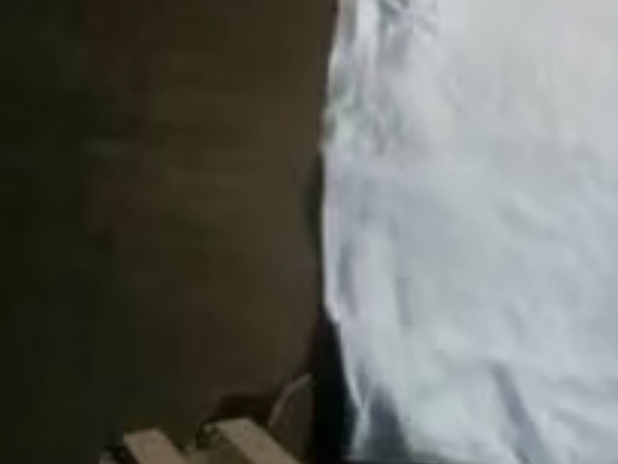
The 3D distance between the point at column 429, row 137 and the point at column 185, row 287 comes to 110 mm.
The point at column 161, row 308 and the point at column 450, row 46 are 184 mm apart.
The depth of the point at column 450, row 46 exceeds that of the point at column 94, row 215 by 101 mm.
